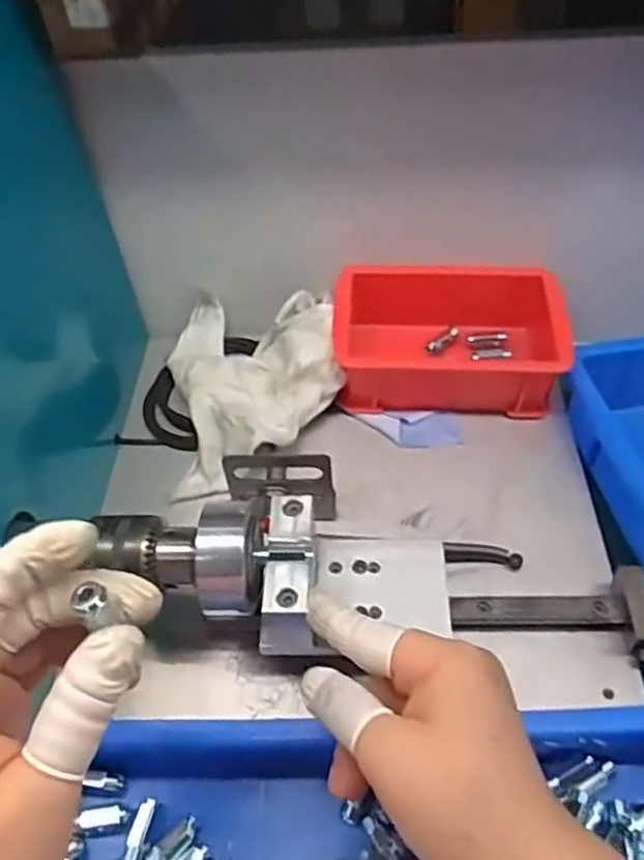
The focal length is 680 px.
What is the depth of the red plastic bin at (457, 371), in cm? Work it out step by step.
Edges: (332, 340), (574, 348)
Real size ≈ 16.9 cm
Apparent size = √((574 - 332)² + (348 - 340)²) = 242 px
Depth = focal length · real size / apparent size = 680 · 16.9 / 242 = 47.5 cm
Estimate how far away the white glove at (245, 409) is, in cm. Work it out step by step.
Edges: (209, 296), (209, 496)
Real size ≈ 13.6 cm
Apparent size = 496 - 296 = 200 px
Depth = focal length · real size / apparent size = 680 · 13.6 / 200 = 46.2 cm
